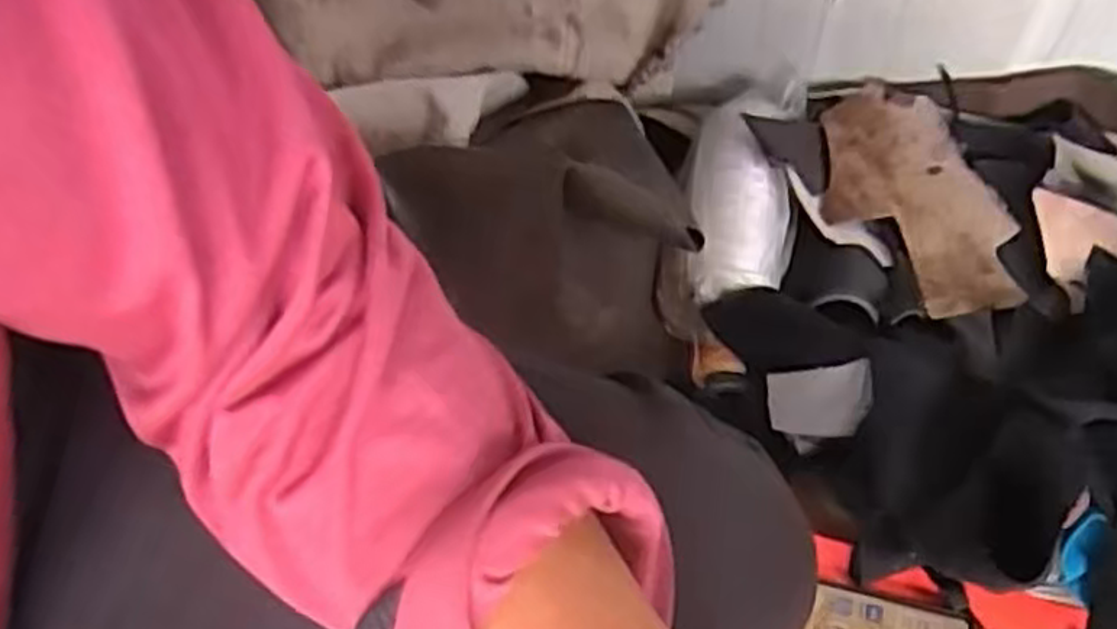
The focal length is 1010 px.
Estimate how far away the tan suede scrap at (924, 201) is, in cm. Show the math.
Opposite edges: (848, 96), (994, 309)
Physical span: about 17.3 cm
Span in the image = sqrt((994 - 848)^2 + (309 - 96)^2) = 258 px
Distance from the camera = focal length * physical span / span in the image = 1010 * 17.3 / 258 = 67.7 cm
